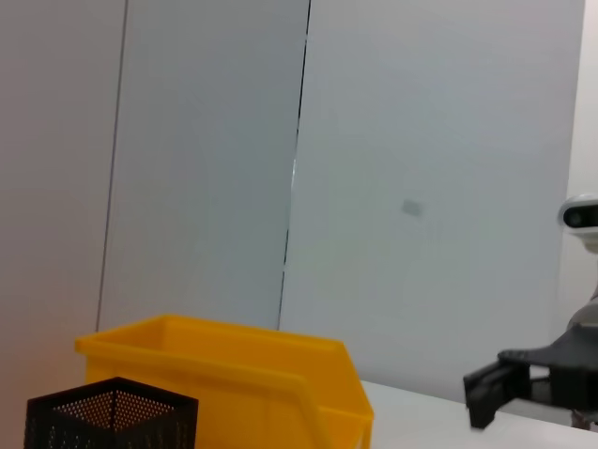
how far is the spot at (169, 373) from the spot at (417, 408) in real life
(1) 43 centimetres
(2) 77 centimetres
1
how far is the spot at (510, 96) from the trash can @ (234, 365) in real life
(1) 61 centimetres
(2) 13 centimetres
(3) 28 centimetres
(4) 131 centimetres
1
how far is the spot at (356, 240) from the spot at (185, 205) in real life
(1) 31 centimetres
(2) 53 centimetres
1
